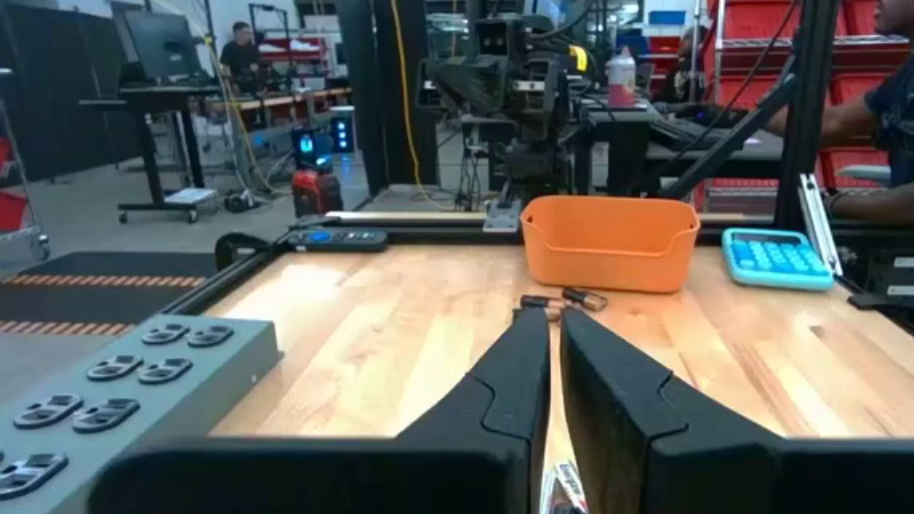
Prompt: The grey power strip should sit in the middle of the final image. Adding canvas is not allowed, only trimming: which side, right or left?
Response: Right

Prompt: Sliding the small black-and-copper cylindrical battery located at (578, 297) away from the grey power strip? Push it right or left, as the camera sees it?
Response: Right

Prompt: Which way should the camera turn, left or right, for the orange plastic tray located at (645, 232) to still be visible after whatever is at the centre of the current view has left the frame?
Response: Right

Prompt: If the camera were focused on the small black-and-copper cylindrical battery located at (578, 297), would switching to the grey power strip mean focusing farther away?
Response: No

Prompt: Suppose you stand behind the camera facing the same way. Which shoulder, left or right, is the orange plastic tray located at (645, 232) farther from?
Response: Left

